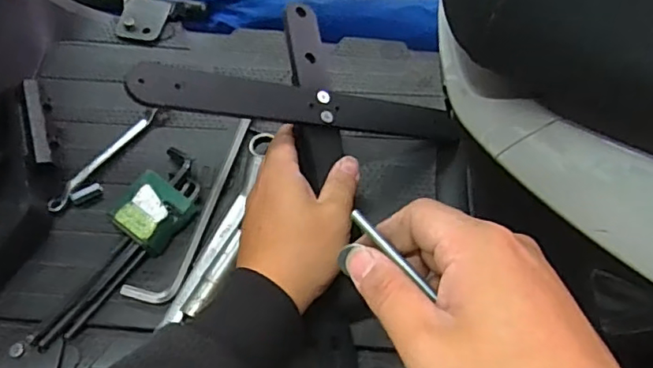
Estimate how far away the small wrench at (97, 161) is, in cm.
51.7
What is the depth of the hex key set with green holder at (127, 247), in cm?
45.9
